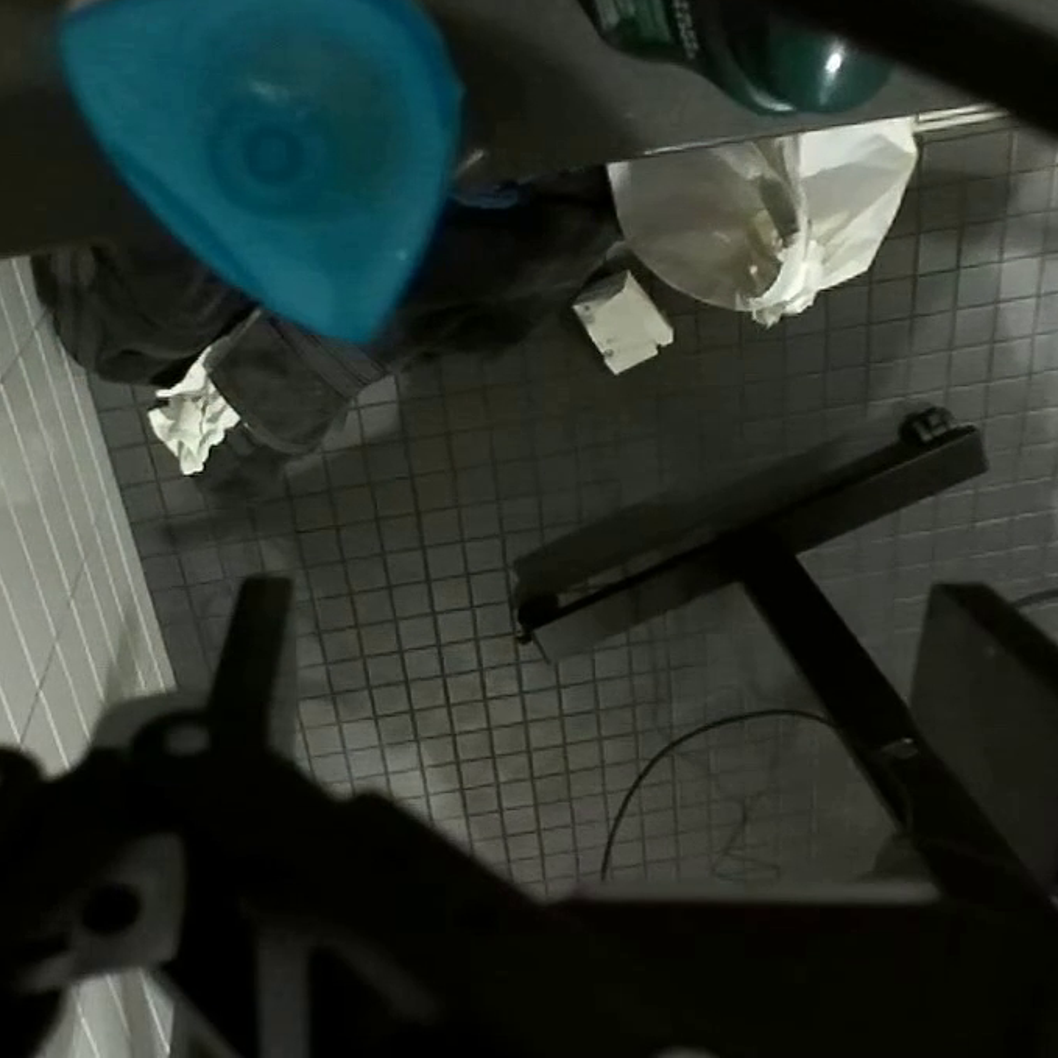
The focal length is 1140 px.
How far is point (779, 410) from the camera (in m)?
1.493
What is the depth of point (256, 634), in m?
0.136
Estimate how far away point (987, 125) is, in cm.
134.7
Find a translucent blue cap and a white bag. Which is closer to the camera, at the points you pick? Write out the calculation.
Translucent blue cap: at (260, 78), depth ≈ 11.8 cm
White bag: at (751, 218), depth ≈ 103.7 cm
Compare the depths: 11.8 < 103.7
Answer: translucent blue cap
